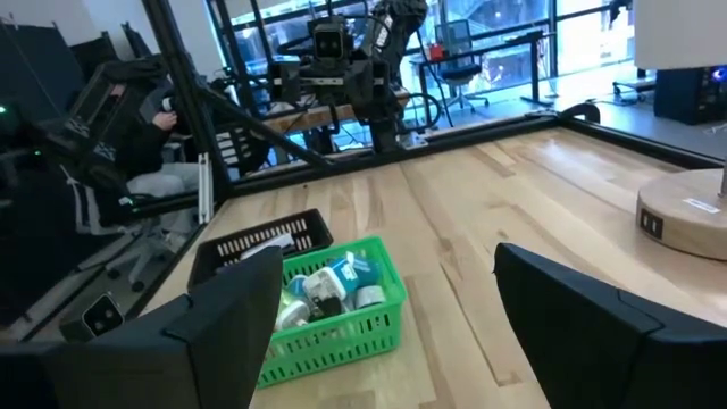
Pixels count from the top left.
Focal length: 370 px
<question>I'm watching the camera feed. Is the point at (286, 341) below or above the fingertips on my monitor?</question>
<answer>below</answer>
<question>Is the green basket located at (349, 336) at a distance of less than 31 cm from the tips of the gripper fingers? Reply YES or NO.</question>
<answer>YES</answer>
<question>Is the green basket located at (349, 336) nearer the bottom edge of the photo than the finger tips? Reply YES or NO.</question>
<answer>YES</answer>
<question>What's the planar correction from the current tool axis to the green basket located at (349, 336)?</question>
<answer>left 2.1 cm and down 14.6 cm</answer>
